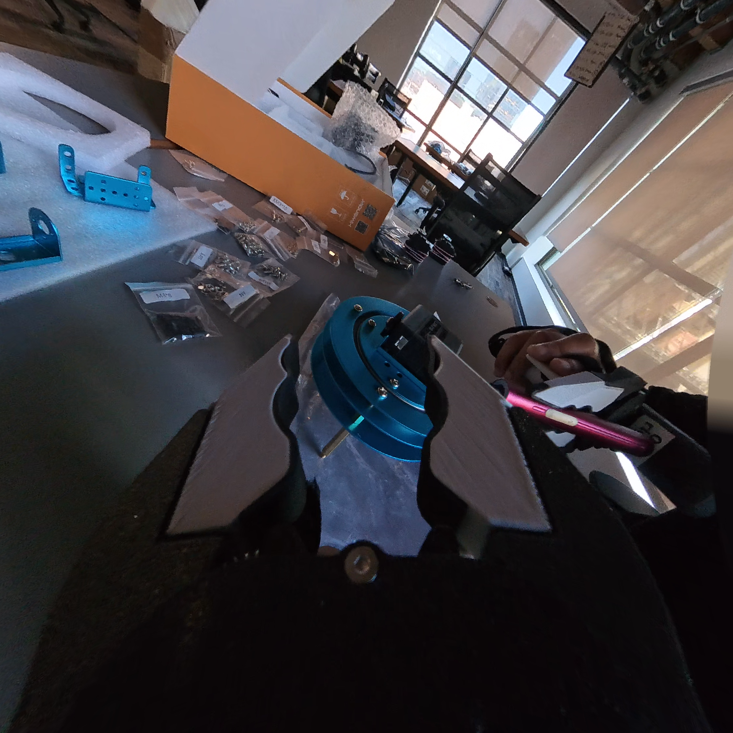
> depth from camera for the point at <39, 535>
I'd estimate 4.8 inches.
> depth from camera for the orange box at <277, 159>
I'd estimate 15.4 inches.
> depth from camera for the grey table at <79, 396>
I'd estimate 6.2 inches.
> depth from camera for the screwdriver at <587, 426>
I'd estimate 9.2 inches.
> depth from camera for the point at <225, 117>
I'd estimate 14.3 inches.
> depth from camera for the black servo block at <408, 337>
I'd estimate 7.1 inches.
